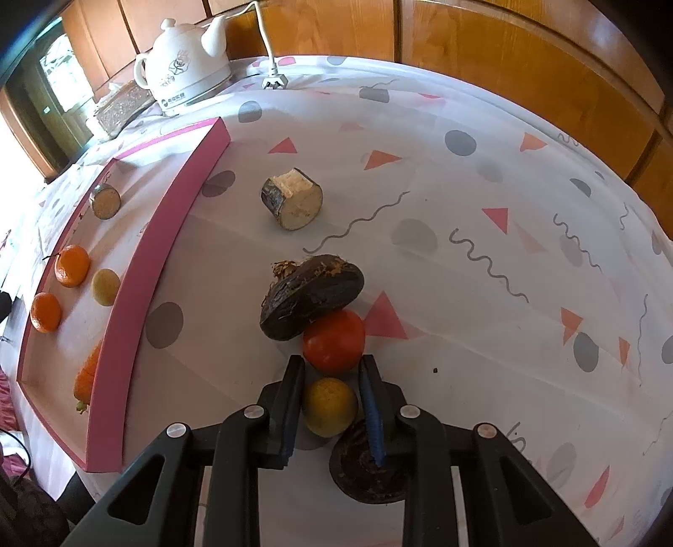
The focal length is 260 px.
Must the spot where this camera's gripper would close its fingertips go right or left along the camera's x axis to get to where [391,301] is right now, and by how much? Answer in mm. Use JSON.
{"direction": "right", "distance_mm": 32}

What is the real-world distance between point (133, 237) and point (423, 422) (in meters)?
0.242

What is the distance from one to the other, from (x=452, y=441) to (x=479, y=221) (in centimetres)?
15.3

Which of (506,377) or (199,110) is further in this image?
(199,110)

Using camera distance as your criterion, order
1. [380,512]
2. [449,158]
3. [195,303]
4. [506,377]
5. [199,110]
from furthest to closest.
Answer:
[199,110], [449,158], [195,303], [506,377], [380,512]

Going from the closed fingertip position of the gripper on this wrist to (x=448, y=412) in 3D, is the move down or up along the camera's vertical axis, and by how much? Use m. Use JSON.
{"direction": "down", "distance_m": 0.024}

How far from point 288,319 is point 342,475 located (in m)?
0.072

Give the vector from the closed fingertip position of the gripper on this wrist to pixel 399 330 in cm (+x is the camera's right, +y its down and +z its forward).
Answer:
(3.5, -1.7, 0.3)

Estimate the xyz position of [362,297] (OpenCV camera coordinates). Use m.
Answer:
(0.017, 0.002, 0.141)

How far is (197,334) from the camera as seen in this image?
136mm

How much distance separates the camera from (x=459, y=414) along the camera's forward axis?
0.362 feet

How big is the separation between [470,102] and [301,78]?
0.249 metres

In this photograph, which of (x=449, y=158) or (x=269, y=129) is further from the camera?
(x=269, y=129)

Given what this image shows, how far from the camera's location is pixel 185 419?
0.376ft

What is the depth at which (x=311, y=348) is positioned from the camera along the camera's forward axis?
11.4cm

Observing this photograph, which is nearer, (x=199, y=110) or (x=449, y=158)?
(x=449, y=158)

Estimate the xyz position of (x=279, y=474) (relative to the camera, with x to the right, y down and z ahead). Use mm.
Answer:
(-25, 89, 102)

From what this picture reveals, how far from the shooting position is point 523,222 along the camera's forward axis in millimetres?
159

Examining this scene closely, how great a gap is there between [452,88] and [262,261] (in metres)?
0.319

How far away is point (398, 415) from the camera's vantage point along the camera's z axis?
0.076 metres

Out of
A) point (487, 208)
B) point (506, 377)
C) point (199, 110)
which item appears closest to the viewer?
point (506, 377)

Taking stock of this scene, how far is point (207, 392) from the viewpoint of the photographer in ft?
0.399

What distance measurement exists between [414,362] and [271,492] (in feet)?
0.327

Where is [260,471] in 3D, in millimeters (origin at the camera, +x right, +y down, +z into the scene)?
(-35, 88, 103)

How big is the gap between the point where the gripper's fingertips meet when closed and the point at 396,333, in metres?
0.037

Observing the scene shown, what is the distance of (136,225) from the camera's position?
180 mm

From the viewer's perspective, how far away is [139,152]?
21.9 cm
